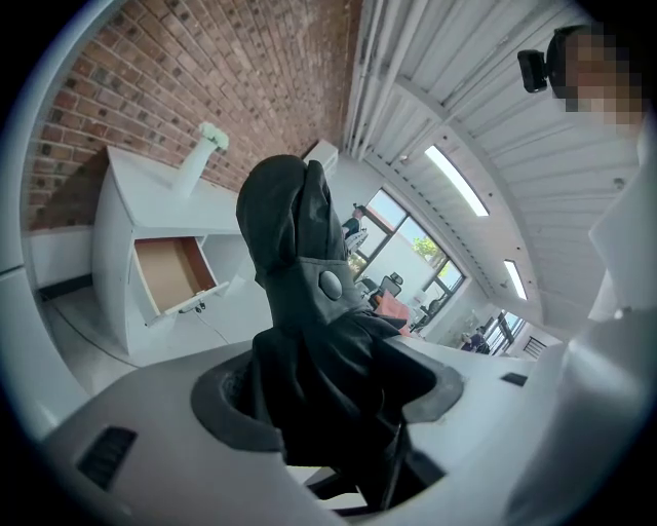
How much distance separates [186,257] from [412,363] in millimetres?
854

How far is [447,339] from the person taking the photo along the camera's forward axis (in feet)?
11.469

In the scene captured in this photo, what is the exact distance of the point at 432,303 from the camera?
3001 millimetres

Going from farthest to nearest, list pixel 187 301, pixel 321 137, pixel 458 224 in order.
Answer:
pixel 458 224
pixel 321 137
pixel 187 301

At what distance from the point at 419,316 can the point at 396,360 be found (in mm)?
3931

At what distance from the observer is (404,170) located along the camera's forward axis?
2679 mm

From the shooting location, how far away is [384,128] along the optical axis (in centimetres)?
201.5

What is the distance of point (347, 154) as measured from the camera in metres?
2.883

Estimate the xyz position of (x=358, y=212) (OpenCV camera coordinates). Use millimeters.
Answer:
(625, -1050, 3183)

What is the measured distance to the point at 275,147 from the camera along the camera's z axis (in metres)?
1.290

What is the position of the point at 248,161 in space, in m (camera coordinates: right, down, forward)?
(-0.716, -0.887, 1.150)

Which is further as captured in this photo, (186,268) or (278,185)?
(186,268)

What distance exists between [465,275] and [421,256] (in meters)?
1.527

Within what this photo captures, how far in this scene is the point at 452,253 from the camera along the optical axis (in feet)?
10.815

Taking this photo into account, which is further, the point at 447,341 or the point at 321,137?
the point at 447,341

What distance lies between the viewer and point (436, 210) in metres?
3.032

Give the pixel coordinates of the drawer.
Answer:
(169, 272)

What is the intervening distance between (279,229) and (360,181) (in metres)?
3.462
